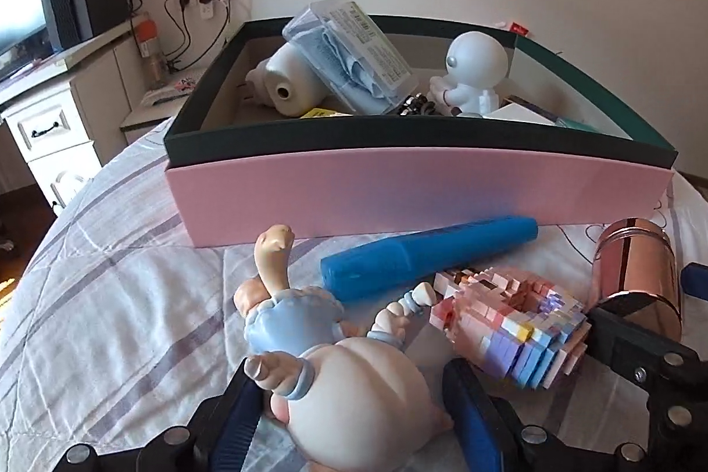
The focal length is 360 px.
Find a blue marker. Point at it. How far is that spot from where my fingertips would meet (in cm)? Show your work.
Where the fingertips would meet: pixel (351, 366), depth ~ 13.1 cm
Blue marker: pixel (364, 271), depth ~ 13.1 cm
Ahead = object depth - fingertip depth = 13.1 - 13.1 = 0.0 cm
Right of the fingertips ~ 0.5 cm
Down from the fingertips ~ -3.5 cm
Distance = sqrt(ahead**2 + right**2 + down**2) = sqrt(0.0**2 + 0.5**2 + (-3.5)**2) = 3.5 cm
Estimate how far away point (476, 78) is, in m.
0.201
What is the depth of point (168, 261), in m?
0.148
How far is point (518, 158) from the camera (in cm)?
13.8
